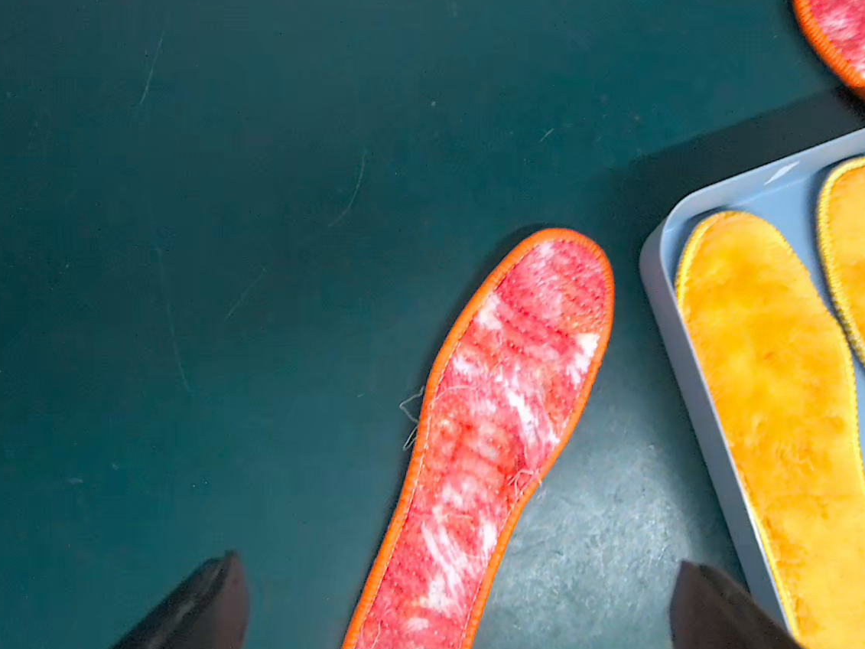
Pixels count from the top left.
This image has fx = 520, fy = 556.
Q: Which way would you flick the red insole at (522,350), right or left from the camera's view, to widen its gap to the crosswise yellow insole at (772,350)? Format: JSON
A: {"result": "left"}
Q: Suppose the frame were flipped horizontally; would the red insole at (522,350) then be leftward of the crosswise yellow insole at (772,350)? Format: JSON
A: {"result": "no"}
